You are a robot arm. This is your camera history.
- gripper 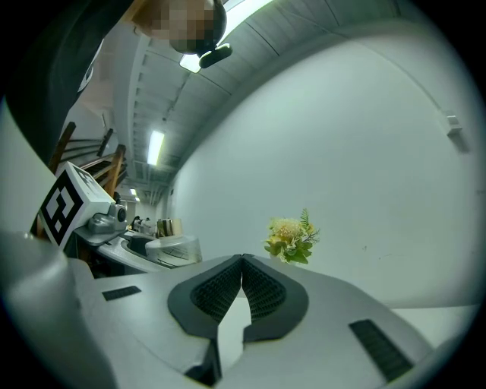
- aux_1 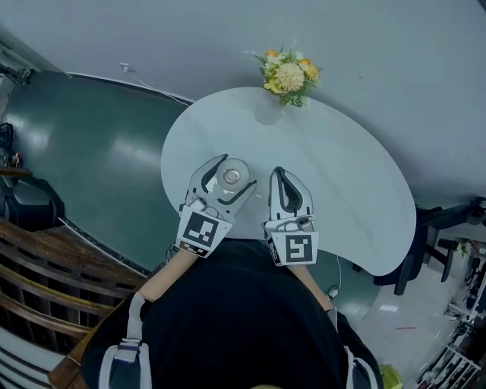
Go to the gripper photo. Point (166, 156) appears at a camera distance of 87.8 inches.
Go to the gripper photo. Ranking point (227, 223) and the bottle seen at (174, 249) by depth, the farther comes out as point (227, 223).
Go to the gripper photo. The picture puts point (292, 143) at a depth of 20.4 inches.
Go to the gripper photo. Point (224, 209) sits 33.0 inches from the camera.
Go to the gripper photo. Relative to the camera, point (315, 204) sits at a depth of 16.2 inches.
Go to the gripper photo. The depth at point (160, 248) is 3.6 inches.
